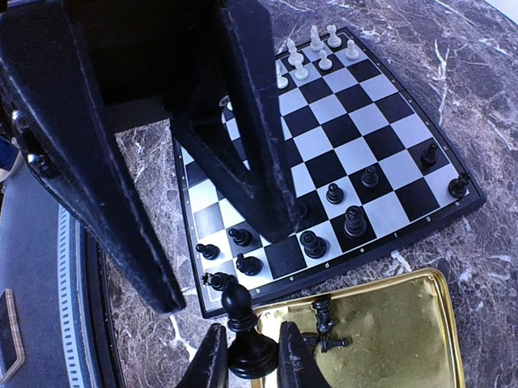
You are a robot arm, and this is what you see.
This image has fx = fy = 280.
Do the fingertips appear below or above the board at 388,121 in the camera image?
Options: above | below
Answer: below
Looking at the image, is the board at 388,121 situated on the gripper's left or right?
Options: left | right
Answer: right
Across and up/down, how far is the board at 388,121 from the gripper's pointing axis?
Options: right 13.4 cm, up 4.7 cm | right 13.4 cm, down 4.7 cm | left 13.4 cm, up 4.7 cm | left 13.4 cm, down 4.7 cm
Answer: right 13.4 cm, up 4.7 cm
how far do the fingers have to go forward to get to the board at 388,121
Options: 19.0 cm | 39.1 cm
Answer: 19.0 cm
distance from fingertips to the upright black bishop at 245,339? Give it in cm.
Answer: 1.5 cm
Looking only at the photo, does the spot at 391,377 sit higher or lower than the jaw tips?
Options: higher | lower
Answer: lower
